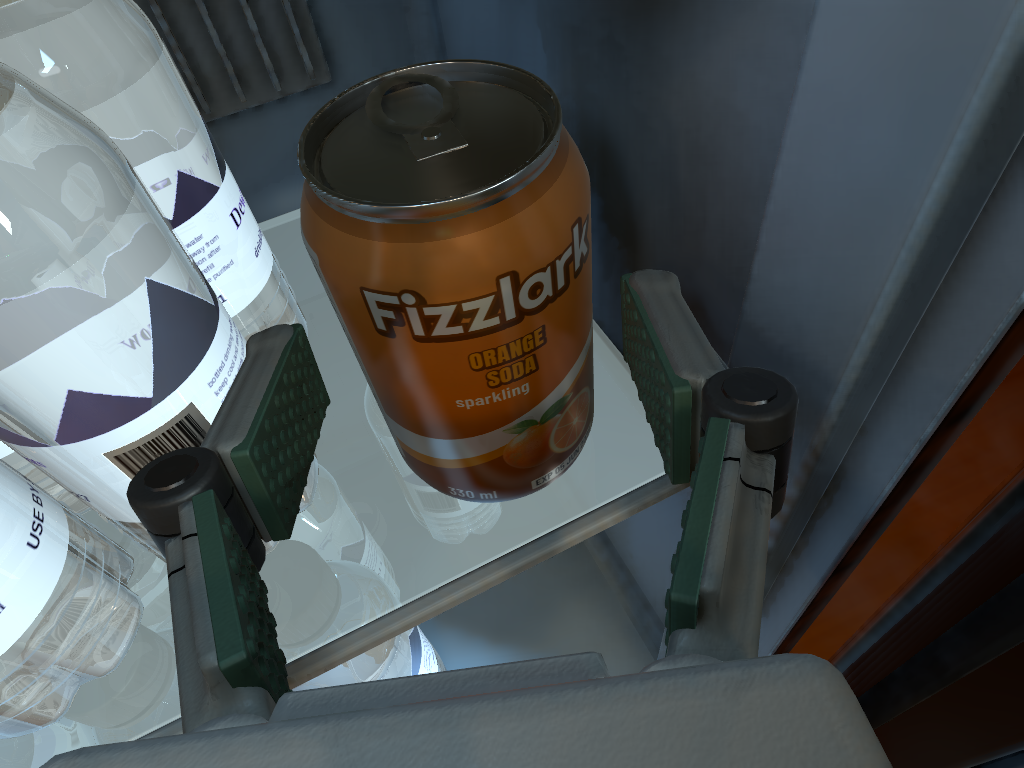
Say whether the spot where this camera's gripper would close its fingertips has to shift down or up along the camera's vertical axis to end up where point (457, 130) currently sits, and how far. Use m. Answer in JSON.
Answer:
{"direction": "up", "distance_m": 0.046}

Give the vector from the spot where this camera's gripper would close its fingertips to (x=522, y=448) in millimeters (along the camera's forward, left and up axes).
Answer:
(16, -13, -24)

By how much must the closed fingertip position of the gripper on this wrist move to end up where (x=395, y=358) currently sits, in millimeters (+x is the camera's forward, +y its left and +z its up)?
(-12, 16, -1)

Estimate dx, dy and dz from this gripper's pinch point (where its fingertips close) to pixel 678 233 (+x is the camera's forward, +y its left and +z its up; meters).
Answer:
(0.012, -0.054, 0.033)

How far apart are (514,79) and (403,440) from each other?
0.097 metres

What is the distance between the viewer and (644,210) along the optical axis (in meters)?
0.182

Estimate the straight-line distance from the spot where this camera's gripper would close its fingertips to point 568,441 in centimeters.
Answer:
4.5

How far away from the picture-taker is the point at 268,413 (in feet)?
0.428

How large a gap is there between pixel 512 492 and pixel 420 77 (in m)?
0.112

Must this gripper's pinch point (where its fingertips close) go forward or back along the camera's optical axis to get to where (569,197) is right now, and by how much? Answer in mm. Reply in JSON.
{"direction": "back", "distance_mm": 26}

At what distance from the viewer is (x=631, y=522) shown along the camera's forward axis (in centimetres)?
32.4

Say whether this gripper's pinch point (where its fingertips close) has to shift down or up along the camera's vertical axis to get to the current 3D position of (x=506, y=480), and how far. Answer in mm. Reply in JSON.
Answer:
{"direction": "down", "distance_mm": 34}

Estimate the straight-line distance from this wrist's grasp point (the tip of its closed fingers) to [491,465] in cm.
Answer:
3.5

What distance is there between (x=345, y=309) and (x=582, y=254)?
0.054 metres

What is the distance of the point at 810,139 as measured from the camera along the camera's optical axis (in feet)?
0.325

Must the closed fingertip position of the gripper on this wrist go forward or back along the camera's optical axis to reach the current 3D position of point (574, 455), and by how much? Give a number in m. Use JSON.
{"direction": "forward", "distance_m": 0.038}

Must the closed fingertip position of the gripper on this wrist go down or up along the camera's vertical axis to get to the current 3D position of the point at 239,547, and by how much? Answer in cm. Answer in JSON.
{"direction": "down", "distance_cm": 3.4}

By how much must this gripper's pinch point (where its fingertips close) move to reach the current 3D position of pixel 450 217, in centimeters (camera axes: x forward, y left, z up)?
(-3.8, 0.1, 2.4)

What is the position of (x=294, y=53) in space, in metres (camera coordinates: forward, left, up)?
(0.265, 0.089, 0.136)

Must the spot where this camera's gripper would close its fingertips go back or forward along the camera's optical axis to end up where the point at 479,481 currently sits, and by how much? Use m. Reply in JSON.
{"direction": "forward", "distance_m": 0.026}
